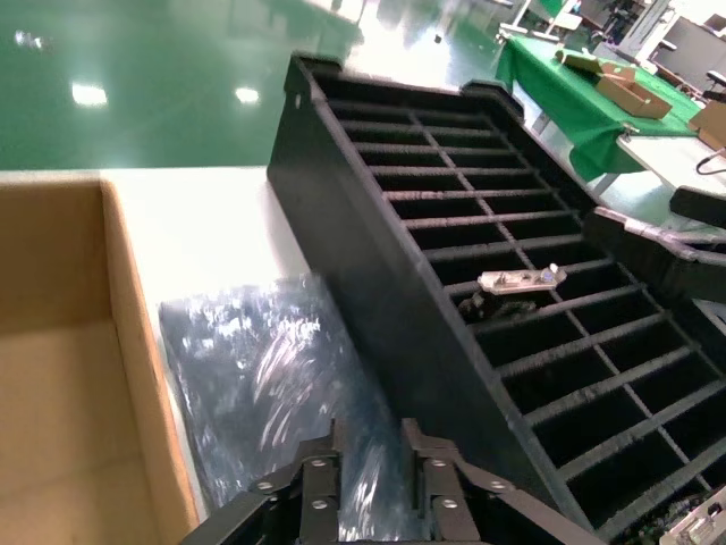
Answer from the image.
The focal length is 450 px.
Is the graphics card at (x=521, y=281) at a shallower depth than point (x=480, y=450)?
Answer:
No.
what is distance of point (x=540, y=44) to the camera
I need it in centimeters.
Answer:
168.3 centimeters.
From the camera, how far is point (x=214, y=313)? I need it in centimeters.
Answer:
Its depth is about 38.9 centimeters.
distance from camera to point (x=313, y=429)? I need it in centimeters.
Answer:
The depth is 36.4 centimeters.
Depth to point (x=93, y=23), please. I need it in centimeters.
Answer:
Maybe 218.1 centimeters.
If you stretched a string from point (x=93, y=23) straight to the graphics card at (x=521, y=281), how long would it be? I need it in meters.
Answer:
roughly 2.630 meters
